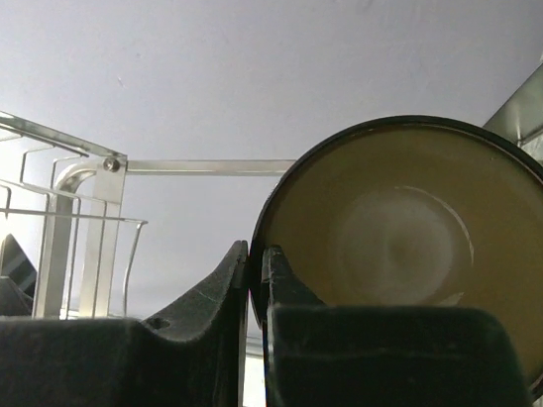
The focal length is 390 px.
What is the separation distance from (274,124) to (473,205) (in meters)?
0.347

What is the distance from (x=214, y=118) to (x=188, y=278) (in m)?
0.364

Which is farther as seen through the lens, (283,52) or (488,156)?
(283,52)

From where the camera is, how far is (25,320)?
0.034 m

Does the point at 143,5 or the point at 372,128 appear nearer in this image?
the point at 372,128

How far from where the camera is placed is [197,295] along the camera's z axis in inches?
3.66

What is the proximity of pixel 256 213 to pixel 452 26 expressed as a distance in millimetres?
347

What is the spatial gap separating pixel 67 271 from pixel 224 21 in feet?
0.992

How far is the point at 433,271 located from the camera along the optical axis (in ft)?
0.513

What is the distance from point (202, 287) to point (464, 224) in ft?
0.355

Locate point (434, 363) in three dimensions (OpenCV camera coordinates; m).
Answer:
(0.013, 0.013, 0.030)

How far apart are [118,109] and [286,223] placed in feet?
1.471

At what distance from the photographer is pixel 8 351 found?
0.104ft

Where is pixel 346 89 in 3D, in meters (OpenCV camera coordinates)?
(0.082, -0.124, 0.423)

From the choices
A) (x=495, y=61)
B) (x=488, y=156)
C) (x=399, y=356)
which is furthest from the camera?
(x=495, y=61)

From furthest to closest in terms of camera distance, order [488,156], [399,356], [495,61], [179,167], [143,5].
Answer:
[143,5]
[495,61]
[179,167]
[488,156]
[399,356]

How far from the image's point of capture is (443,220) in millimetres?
153

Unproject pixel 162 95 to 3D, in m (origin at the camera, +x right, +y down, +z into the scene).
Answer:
(-0.136, -0.135, 0.488)

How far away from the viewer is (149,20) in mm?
430

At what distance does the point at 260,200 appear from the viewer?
0.564 m

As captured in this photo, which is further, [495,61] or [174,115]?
[174,115]

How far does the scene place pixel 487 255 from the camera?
0.494ft

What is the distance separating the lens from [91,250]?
31.6 cm
